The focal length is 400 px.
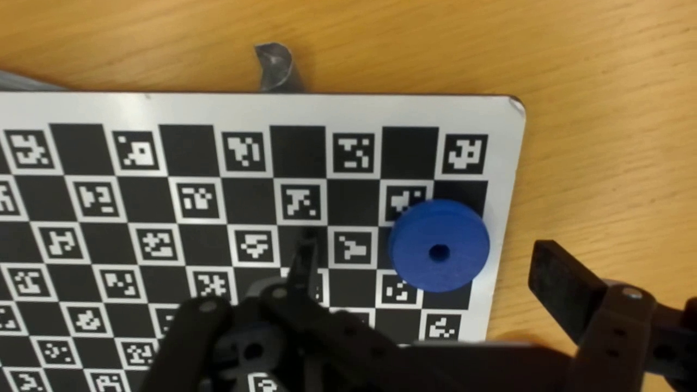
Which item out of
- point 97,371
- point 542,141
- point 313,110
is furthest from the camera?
point 97,371

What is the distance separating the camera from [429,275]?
0.504 feet

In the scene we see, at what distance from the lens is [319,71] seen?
154 millimetres

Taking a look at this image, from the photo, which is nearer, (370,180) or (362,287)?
(370,180)

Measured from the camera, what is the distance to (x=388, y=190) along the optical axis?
151 millimetres

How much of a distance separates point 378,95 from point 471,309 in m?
0.100

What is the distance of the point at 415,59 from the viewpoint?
151 mm

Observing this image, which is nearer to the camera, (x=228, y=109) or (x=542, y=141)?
(x=228, y=109)

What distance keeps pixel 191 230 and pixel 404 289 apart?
0.091 metres

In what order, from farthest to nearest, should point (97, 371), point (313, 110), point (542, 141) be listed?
point (97, 371) > point (542, 141) > point (313, 110)

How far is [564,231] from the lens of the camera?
0.174 meters

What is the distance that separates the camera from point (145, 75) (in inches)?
6.16

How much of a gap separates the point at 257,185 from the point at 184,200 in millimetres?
30

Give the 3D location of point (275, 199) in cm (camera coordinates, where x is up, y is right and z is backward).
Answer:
(0.0, -2.9, -15.3)

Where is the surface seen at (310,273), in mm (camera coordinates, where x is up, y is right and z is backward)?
(-24, -13, -129)

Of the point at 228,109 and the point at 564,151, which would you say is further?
the point at 564,151

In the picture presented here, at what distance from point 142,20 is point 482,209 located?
146 millimetres

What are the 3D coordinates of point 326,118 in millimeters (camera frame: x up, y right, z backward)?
(28, -8, -140)

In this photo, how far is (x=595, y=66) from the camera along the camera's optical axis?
0.150 meters

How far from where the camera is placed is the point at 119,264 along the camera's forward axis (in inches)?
6.61

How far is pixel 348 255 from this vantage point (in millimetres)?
163

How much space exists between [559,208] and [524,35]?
0.239ft

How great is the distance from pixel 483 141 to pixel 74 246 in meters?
0.168
